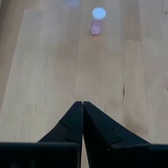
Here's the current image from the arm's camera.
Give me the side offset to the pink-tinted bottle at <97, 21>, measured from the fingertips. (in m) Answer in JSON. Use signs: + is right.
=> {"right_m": 0.05}
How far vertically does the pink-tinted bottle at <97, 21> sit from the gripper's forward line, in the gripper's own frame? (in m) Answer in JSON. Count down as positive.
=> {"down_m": -0.05}
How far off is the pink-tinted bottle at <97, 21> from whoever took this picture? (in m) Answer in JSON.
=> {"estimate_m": 0.35}
